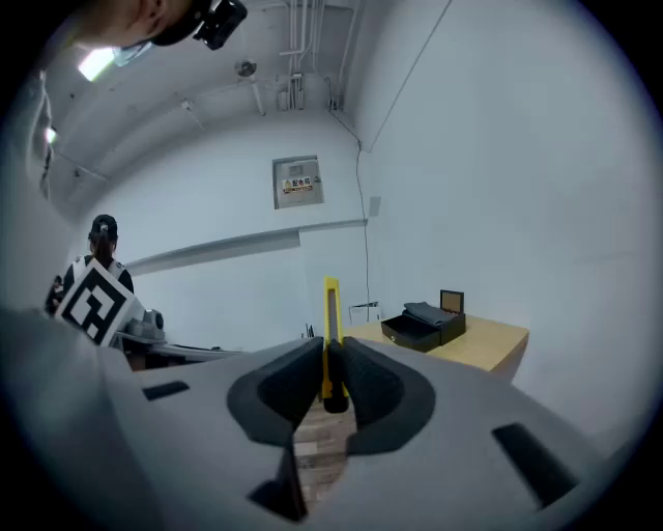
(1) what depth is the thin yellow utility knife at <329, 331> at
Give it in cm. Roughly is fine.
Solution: About 11 cm from the camera.
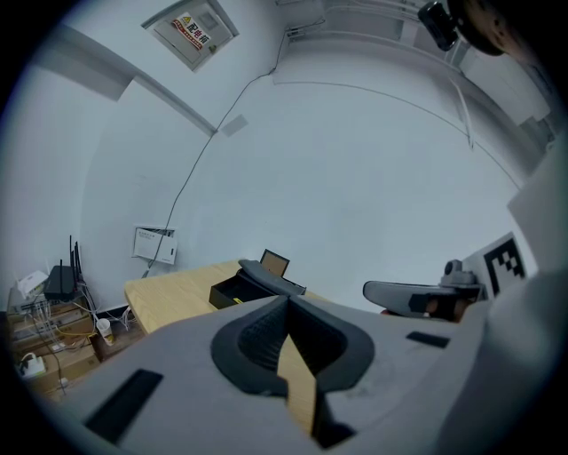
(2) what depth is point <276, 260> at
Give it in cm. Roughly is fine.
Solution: About 70 cm from the camera.
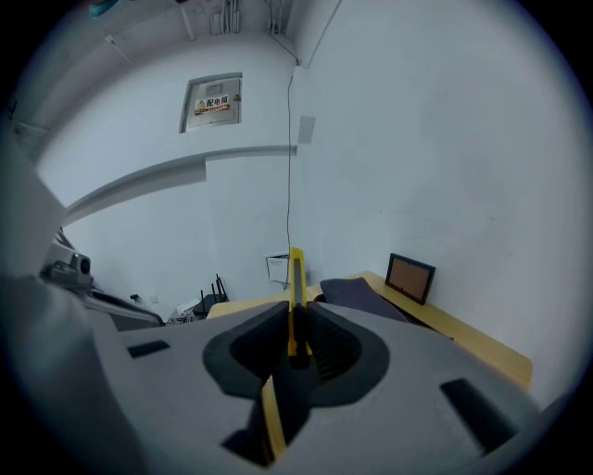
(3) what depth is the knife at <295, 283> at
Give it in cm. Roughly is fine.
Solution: About 11 cm from the camera.
